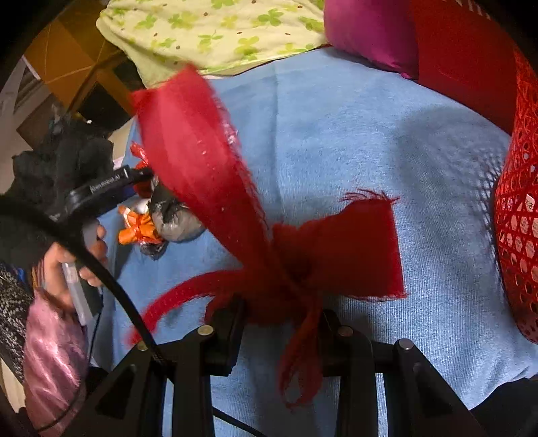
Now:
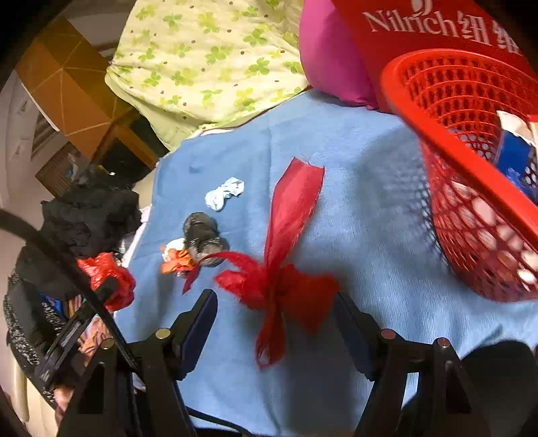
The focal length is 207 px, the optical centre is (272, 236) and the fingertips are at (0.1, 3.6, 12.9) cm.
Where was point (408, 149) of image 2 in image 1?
[457, 134]
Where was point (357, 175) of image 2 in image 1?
[400, 148]
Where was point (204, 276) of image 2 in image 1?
[174, 254]
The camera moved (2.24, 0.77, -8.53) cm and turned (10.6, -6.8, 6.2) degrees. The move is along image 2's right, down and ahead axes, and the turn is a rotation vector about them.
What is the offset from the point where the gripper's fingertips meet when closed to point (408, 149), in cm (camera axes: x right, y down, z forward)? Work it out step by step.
In image 1: (457, 134)
Lens distortion: too large to triangulate
Depth ≈ 21.2 cm
Right of the camera ≈ 18.0 cm
Down from the camera ≈ -11.6 cm
Offset = (right, down, depth) - fingertips = (18.0, -11.6, 21.2) - (0.1, 3.6, 12.9) = (17.9, -15.2, 8.3) cm
Would the fingertips close on that exact spot? no
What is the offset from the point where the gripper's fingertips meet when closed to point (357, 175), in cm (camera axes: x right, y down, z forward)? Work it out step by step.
In image 1: (400, 148)
Lens distortion: too large to triangulate
Depth ≈ 23.5 cm
Right of the camera ≈ 10.7 cm
Down from the camera ≈ -7.6 cm
Offset = (right, down, depth) - fingertips = (10.7, -7.6, 23.5) - (0.1, 3.6, 12.9) = (10.6, -11.2, 10.6) cm
Would the fingertips close on that exact spot? no
